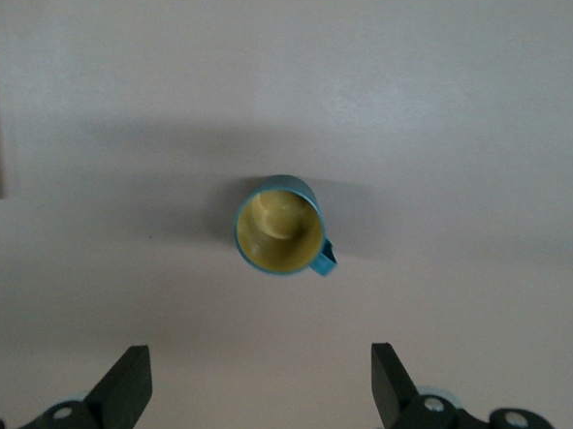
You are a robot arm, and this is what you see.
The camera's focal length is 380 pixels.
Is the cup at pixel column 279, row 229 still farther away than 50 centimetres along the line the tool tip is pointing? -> no
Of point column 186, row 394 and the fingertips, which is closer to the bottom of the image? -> point column 186, row 394
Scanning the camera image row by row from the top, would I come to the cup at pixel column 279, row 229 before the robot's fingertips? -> yes
